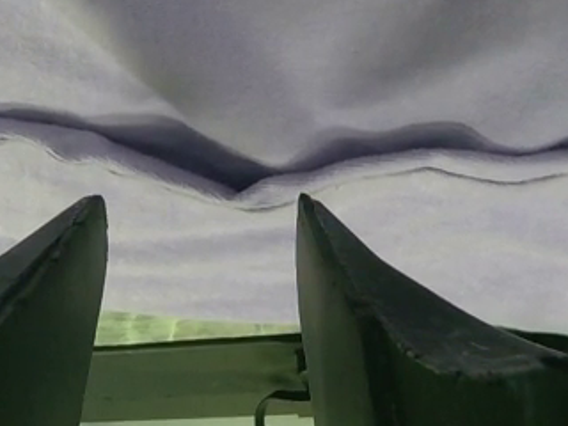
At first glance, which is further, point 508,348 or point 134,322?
point 134,322

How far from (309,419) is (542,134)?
0.291 metres

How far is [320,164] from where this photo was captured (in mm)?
182

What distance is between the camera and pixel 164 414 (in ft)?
1.365

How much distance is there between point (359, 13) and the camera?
136mm

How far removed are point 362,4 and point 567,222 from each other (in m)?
0.115

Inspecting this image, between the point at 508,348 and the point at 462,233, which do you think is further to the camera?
the point at 462,233

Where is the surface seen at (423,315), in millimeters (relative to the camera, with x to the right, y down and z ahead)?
(17, 12, 89)

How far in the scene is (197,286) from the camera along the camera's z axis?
256 mm

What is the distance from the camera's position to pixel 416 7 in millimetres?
135

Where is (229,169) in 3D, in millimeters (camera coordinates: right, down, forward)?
(-14, -12, 185)

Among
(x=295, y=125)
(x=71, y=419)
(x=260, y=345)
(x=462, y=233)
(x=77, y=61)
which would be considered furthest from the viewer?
(x=260, y=345)

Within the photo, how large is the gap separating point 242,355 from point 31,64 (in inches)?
8.29

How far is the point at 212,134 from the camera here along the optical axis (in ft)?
0.562

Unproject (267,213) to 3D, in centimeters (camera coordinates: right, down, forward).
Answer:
(-0.5, 0.0, 20.7)

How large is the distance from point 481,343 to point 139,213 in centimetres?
14.5

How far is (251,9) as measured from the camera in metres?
0.134

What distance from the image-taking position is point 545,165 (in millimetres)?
184

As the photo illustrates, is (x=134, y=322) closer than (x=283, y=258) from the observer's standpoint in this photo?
No

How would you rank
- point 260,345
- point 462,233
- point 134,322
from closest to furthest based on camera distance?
point 462,233
point 134,322
point 260,345

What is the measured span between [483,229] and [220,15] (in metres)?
0.118

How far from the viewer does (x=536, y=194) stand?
7.86 inches
